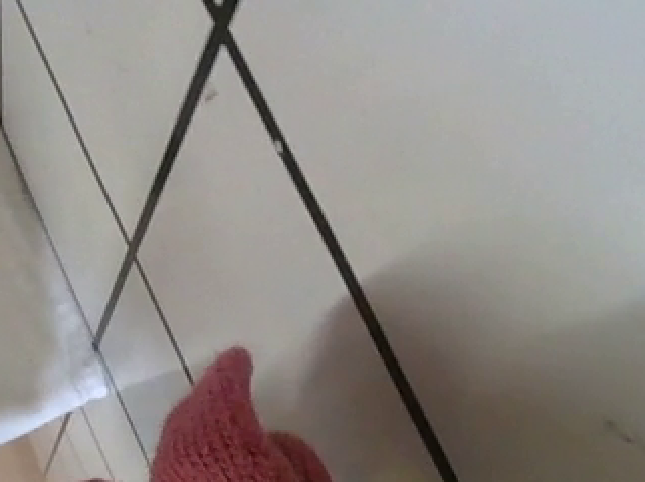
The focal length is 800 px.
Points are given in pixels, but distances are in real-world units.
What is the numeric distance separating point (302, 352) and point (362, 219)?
39mm

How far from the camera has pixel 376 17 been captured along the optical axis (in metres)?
0.096

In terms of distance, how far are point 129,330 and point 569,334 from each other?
185 mm

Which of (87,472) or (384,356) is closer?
(384,356)

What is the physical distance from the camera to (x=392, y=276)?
11.0 cm

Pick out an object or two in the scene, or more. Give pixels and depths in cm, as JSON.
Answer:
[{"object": "glossy tiles", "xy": [597, 121], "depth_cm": 7.4}]

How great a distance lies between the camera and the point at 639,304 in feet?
0.251

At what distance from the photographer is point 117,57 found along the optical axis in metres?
0.174

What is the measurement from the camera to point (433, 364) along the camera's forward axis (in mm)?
108

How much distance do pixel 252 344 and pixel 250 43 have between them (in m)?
0.064

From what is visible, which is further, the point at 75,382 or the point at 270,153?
the point at 75,382

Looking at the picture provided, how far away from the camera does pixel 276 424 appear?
16.3 centimetres

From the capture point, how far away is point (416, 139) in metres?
0.097

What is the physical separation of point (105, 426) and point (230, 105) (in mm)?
248

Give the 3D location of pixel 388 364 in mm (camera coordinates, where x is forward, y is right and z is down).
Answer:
(118, 10, 18)

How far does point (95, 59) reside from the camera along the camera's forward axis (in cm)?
18.7

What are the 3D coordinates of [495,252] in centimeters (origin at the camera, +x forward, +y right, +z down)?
(9.1, 1.9, 0.1)

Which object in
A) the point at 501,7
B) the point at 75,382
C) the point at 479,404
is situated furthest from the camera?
the point at 75,382
